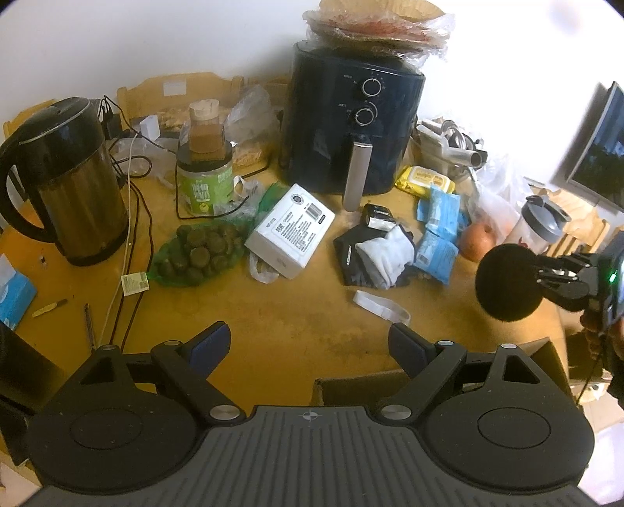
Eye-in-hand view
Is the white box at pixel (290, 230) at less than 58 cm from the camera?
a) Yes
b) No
a)
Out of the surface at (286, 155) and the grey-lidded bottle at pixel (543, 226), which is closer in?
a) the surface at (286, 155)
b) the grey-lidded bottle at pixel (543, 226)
b)
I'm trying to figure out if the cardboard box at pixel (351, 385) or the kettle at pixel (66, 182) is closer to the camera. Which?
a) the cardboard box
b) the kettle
a)
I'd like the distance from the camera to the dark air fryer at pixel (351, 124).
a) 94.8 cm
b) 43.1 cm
b)
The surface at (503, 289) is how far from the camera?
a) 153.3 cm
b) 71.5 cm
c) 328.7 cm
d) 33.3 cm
d)
